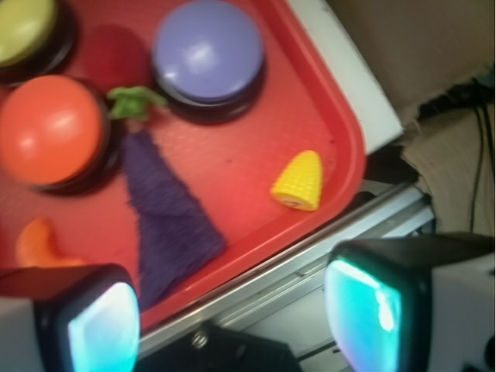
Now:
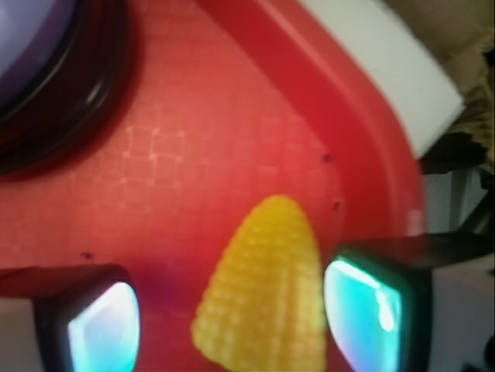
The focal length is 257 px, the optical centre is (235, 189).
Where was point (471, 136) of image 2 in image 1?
[404, 146]
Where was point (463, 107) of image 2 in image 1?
[402, 132]
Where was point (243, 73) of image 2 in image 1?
[303, 100]
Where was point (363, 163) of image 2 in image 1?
[345, 145]
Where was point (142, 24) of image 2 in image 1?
[265, 71]
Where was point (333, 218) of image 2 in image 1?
[329, 167]
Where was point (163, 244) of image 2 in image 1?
[260, 162]
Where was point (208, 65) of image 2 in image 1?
[289, 94]
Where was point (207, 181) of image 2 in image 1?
[281, 141]
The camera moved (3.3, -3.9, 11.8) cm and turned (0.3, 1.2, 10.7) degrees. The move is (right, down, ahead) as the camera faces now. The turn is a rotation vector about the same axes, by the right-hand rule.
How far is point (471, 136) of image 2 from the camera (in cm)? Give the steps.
Same point in image 1: (404, 146)
Lens distortion: too large to triangulate
Depth: about 9.5 cm
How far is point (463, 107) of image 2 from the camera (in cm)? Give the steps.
Same point in image 1: (402, 132)
Lens distortion: too large to triangulate
Depth: about 9.5 cm
